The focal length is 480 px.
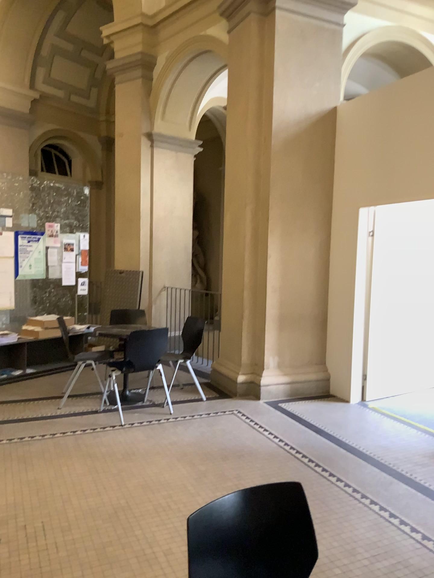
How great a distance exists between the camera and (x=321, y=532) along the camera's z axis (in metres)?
2.57

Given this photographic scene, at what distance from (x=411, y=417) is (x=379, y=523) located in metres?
1.82

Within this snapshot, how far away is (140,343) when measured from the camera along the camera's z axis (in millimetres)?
4215

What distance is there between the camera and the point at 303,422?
14.1 ft

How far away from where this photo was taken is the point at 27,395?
4.72m

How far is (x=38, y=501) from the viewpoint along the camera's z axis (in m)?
2.82

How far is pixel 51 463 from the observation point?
10.9 ft

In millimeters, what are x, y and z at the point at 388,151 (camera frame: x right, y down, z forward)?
(1582, -1261, 4445)

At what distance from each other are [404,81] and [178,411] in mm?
3630

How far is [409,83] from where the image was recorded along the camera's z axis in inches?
166

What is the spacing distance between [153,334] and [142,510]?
1.71 meters

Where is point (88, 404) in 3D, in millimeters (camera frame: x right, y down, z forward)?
(-1230, 1109, 4551)

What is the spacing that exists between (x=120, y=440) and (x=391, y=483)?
2.00 meters

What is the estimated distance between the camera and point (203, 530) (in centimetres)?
127

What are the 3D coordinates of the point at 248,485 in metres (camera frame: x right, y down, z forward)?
(0.20, 1.29, 3.13)

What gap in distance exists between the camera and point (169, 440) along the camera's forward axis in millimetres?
3791
